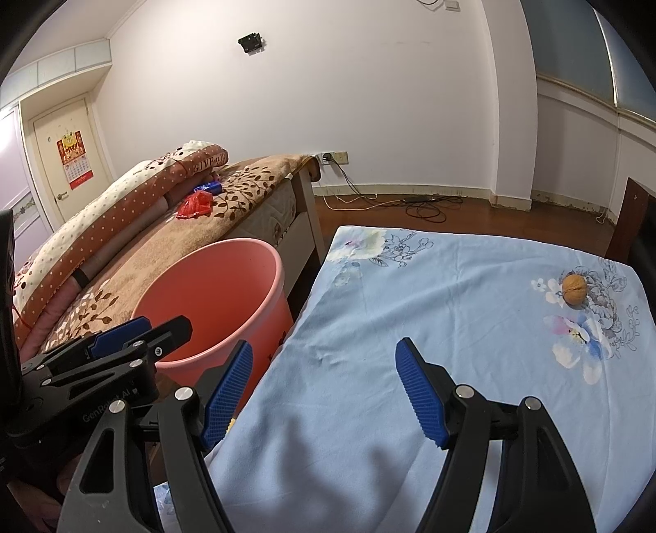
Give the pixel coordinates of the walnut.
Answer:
(574, 289)

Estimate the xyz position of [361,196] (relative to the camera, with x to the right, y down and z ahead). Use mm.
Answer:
(236, -562, 1660)

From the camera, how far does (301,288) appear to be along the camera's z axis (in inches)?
42.51

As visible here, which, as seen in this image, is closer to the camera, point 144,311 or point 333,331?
point 333,331

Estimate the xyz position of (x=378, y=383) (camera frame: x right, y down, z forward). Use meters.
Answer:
(0.043, 0.088, 0.195)

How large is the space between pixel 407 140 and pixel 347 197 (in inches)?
22.57

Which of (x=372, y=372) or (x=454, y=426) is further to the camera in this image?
(x=372, y=372)

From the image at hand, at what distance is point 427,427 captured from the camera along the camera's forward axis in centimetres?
7.2

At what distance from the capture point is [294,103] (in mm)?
1373

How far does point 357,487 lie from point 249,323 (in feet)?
0.541

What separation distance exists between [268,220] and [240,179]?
0.546 feet

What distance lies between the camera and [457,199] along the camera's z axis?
1.439m

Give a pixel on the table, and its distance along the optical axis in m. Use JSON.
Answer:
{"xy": [410, 311], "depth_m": 0.246}

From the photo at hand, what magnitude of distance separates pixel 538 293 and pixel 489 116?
58.78 inches

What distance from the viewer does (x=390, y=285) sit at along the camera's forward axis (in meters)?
0.278

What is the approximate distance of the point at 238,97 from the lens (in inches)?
54.91

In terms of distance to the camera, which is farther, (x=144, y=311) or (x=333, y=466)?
(x=144, y=311)

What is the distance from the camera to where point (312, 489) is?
134mm

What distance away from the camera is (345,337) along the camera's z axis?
9.28 inches
